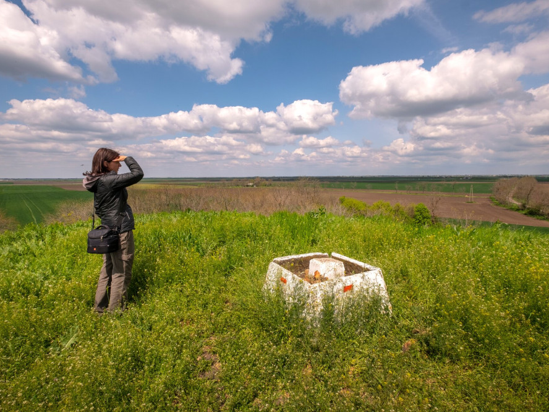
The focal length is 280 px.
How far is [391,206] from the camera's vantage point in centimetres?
2975

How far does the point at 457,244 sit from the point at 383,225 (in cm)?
186

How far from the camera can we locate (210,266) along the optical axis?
5.20 m

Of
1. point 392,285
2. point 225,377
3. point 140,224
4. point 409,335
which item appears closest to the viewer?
point 225,377

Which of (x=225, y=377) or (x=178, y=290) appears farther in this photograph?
(x=178, y=290)

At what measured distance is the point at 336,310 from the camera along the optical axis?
11.4 ft

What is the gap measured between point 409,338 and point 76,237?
6.91 m

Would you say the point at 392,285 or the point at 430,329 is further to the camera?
the point at 392,285

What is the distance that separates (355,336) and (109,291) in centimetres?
353

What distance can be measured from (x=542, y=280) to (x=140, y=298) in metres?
5.92

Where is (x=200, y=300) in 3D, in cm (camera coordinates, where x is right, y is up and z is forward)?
(-112, -143, 417)

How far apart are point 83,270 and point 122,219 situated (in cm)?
237

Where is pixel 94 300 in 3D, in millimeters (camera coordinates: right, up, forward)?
(-2728, -1445, 4227)

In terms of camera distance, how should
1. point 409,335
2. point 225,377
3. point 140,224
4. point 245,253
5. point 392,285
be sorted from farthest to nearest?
point 140,224 → point 245,253 → point 392,285 → point 409,335 → point 225,377

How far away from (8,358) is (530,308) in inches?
247

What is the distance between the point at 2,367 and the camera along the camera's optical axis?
119 inches

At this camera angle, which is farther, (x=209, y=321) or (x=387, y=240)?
(x=387, y=240)

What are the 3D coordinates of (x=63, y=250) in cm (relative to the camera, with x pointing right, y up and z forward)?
(-452, -95, 598)

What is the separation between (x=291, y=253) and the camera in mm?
6072

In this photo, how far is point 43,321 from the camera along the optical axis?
3.63 m

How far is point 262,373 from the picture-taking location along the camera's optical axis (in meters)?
2.83

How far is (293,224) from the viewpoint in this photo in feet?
24.7

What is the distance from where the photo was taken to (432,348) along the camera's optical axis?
3.19 metres
